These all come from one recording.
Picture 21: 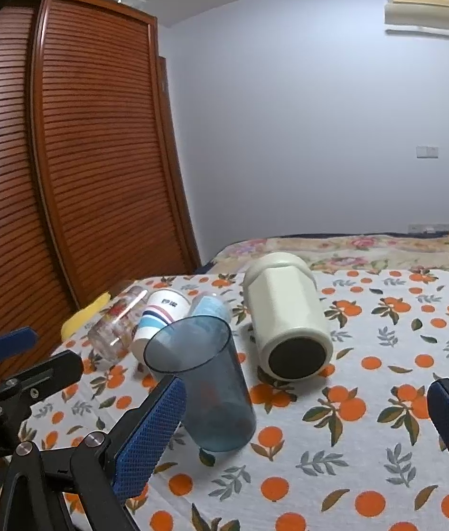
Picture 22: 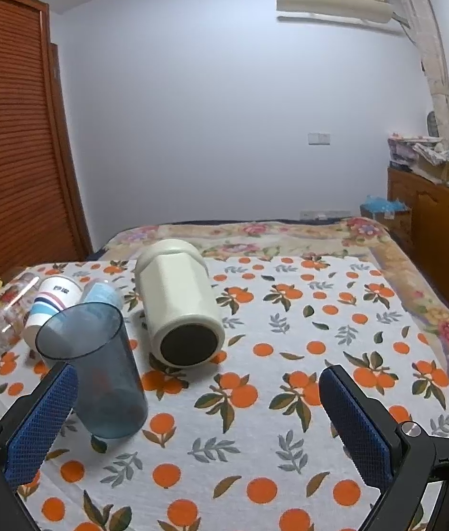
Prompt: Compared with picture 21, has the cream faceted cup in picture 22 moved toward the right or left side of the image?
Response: Left

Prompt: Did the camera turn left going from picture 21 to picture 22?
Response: No

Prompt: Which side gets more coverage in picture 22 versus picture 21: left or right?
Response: Right

